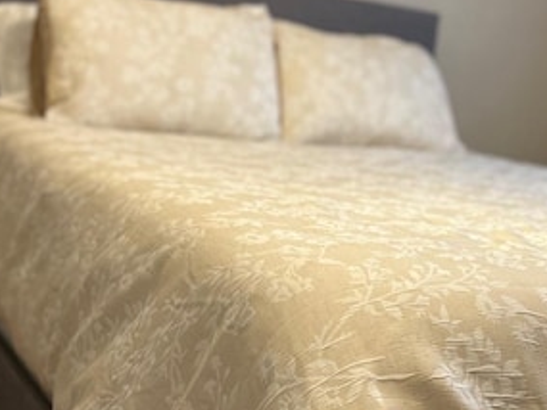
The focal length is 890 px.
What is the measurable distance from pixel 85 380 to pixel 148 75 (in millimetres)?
1268

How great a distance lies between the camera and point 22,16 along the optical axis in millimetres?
2450

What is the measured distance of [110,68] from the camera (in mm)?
2246

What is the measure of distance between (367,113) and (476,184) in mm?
717

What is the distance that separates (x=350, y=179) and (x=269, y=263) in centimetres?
82

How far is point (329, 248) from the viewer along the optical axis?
1029mm

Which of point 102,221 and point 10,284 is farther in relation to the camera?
point 10,284

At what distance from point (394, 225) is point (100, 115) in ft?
3.86

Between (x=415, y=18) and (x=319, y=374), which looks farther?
(x=415, y=18)

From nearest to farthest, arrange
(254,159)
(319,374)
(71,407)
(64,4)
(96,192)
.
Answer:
(319,374)
(71,407)
(96,192)
(254,159)
(64,4)

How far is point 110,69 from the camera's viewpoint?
7.37ft

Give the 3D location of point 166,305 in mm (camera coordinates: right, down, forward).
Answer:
(-126, 119, 1055)

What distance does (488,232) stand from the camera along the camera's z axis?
124 cm

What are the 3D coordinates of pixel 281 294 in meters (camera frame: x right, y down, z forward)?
(0.01, 0.09, 0.91)

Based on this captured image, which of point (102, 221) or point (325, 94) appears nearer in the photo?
point (102, 221)

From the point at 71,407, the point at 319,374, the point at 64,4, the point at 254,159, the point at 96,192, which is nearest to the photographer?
the point at 319,374

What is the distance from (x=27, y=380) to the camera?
154cm

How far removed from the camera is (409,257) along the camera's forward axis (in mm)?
1013

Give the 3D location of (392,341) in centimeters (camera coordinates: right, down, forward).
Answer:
(11, 13, 84)

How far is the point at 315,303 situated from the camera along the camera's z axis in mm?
884

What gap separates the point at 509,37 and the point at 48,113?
183cm

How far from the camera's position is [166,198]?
1309 mm

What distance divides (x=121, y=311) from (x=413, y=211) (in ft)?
1.64
